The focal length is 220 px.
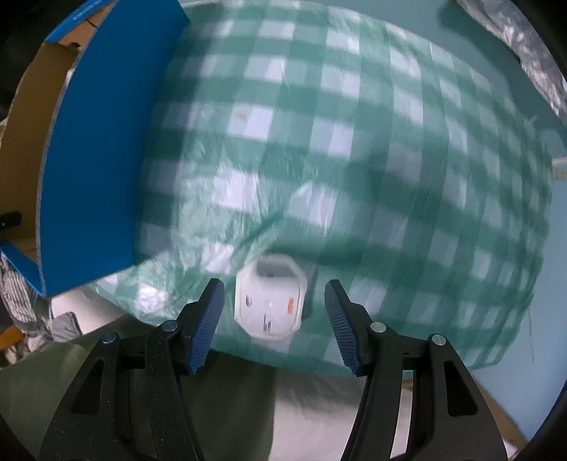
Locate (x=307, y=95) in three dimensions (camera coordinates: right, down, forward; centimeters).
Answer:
(2.8, -11.7, 16.3)

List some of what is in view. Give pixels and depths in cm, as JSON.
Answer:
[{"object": "white octagonal plug adapter", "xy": [270, 296], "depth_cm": 15.9}, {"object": "green checked cloth", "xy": [354, 159], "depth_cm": 16.5}]

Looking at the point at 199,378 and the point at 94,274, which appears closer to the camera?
the point at 94,274

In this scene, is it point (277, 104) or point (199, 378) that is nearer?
point (277, 104)

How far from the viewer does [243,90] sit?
0.167m

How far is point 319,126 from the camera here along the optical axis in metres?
0.165

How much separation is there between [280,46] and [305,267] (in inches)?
8.33

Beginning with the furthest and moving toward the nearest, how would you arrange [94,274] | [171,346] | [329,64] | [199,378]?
[199,378] > [329,64] > [94,274] > [171,346]

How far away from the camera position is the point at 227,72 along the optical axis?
0.167m

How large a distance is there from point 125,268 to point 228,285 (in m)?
0.110

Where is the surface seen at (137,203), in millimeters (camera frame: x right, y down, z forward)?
(-136, -26, 185)

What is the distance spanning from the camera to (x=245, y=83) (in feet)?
0.546

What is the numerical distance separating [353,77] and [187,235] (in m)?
0.210

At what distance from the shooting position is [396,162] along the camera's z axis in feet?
0.531

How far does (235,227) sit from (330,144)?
0.104 metres

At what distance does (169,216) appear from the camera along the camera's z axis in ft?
0.598

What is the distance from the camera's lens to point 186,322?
0.256 feet

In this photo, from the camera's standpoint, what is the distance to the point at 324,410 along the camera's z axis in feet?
1.730
